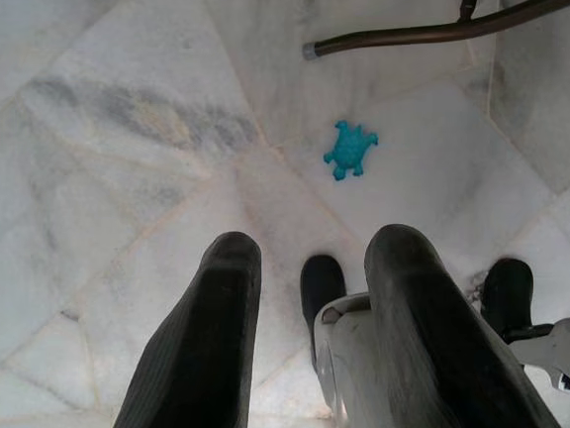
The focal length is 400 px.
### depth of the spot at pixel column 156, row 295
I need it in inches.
25.4 inches.

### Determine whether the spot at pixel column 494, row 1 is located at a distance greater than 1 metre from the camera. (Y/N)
N.

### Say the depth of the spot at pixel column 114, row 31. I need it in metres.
0.666 metres.

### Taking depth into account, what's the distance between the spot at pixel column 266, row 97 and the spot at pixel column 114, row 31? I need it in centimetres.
27.2 centimetres.

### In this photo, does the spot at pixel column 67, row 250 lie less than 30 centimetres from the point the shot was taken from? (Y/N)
N.

